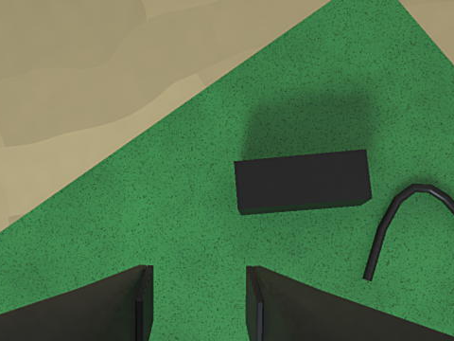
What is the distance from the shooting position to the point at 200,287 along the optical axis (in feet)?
1.37

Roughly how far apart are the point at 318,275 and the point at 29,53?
296 mm

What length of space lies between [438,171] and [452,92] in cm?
6.2

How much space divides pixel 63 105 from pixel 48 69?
0.04 m

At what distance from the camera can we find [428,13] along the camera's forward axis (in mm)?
441

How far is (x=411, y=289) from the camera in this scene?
0.41 metres

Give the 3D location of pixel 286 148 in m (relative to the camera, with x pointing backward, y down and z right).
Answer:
(-0.430, -0.017, 0.045)

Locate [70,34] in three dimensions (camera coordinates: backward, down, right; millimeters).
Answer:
(-460, -114, -132)

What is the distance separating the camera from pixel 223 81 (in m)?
0.44

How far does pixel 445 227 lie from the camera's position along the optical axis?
16.22 inches

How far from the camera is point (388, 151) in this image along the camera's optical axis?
16.70 inches

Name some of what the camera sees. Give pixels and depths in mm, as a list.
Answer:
- block [302,182]: 378 mm

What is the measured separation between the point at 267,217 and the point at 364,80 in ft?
0.43

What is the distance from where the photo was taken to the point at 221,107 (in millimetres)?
439

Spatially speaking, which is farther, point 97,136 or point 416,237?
point 97,136

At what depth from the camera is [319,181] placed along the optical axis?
378mm
